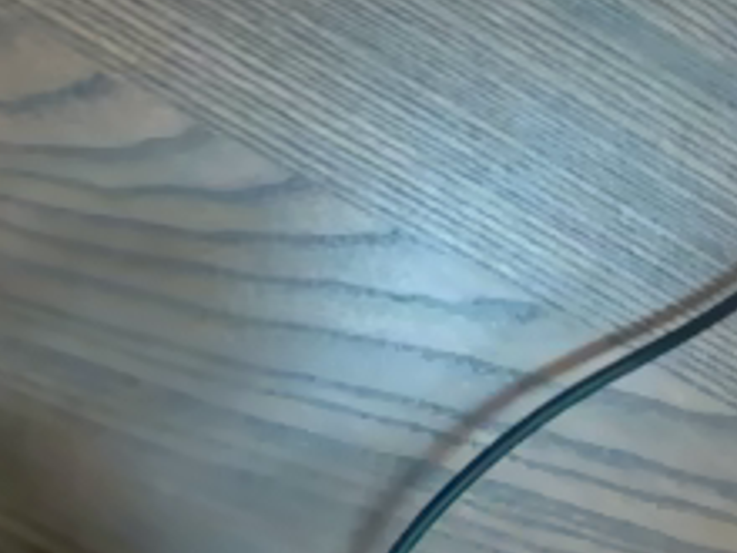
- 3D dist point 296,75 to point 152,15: 0.044 metres.
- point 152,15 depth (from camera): 0.314 metres.
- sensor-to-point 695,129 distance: 0.328 metres.
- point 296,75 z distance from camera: 0.317 metres.
